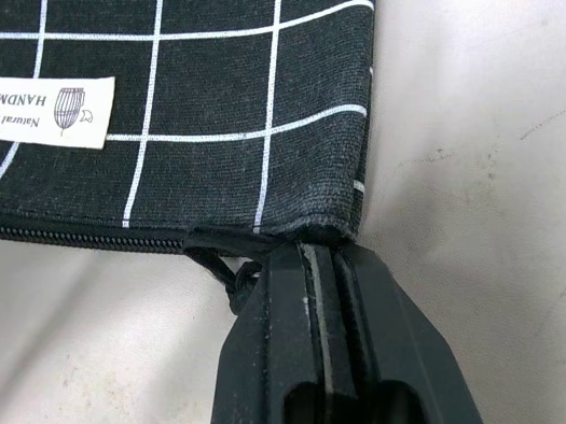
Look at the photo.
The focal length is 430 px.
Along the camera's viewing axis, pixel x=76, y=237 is 5 inches out.
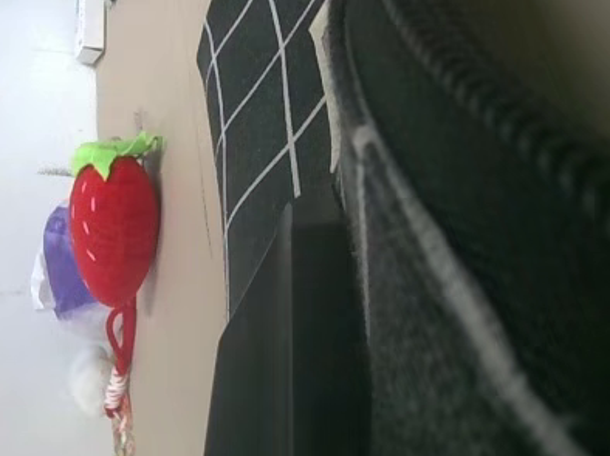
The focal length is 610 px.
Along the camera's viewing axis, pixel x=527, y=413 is 3 inches out.
